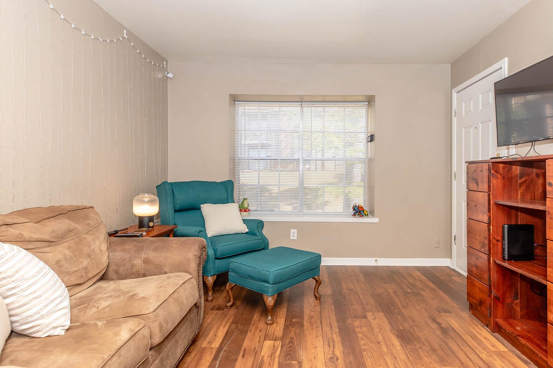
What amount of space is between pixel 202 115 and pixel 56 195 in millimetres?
2128

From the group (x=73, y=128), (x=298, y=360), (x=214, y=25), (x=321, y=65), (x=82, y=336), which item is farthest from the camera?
(x=321, y=65)

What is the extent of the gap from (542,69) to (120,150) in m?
3.27

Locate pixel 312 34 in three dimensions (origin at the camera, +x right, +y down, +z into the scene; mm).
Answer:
(346, -1410, 3235)

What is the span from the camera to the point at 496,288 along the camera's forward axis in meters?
2.26

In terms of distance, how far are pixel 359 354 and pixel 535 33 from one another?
2.59 meters

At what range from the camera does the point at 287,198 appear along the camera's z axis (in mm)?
4504

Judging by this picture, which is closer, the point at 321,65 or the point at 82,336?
the point at 82,336

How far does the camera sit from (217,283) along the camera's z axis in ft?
11.7

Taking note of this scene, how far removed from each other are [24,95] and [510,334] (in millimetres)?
3263

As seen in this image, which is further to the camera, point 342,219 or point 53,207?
point 342,219

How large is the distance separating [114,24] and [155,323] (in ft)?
8.37

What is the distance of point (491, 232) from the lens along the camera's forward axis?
7.50 feet

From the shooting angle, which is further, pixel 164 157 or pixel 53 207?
pixel 164 157

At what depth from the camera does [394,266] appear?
158 inches

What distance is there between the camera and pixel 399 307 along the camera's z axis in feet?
9.17

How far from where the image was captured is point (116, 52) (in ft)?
10.1

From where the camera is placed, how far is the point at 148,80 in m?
3.70

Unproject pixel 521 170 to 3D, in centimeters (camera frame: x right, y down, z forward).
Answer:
(172, -10, 229)

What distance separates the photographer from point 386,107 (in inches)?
159

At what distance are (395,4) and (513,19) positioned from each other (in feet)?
3.38

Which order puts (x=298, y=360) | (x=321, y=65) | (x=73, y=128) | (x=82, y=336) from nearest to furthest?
(x=82, y=336)
(x=298, y=360)
(x=73, y=128)
(x=321, y=65)

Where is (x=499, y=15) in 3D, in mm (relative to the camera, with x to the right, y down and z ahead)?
(1842, -1394, 2693)
